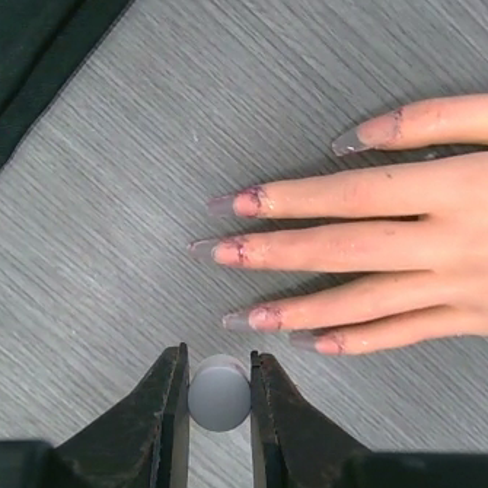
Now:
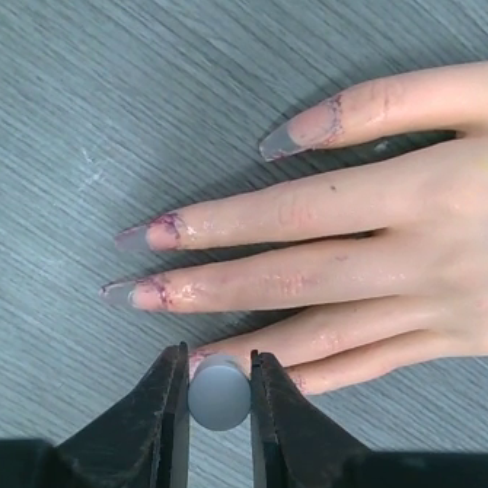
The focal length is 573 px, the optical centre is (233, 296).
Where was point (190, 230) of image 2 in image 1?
[269, 201]
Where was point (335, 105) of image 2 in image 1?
[397, 115]
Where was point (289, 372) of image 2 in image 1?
[334, 332]
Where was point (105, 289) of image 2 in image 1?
[193, 244]
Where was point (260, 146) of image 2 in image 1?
[332, 143]
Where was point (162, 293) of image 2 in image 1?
[240, 250]
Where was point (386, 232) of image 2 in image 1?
[429, 216]
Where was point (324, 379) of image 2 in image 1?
[363, 340]
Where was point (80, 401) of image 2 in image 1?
[157, 337]
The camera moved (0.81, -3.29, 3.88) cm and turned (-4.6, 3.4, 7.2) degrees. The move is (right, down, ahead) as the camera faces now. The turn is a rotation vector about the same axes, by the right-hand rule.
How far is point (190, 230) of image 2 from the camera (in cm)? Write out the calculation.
In image 1: (269, 201)
Lens distortion: small
Corrected for the turn = (269, 201) rotated by (4.6, -3.4, -7.2) degrees = (220, 152)
Parallax in y = 152 - 230 = -78 px
Pixels from centre = 152 - 296 = -144 px
Depth = (focal length * move down - pixels from centre * move ahead) / parallax = (573 * (-3.29) - (-144) * 3.88) / (-78) = (-1885.17 - (-558.72)) / (-78) = -1326.45 / (-78) = 17.0 cm
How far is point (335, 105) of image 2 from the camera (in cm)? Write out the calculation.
In image 1: (397, 115)
Lens distortion: small
Corrected for the turn = (397, 115) rotated by (4.6, -3.4, -7.2) degrees = (338, 48)
Parallax in y = 48 - 105 = -57 px
Pixels from centre = 48 - 296 = -248 px
Depth = (focal length * move down - pixels from centre * move ahead) / parallax = (573 * (-3.29) - (-248) * 3.88) / (-57) = (-1885.17 - (-962.24)) / (-57) = -922.93 / (-57) = 16.2 cm
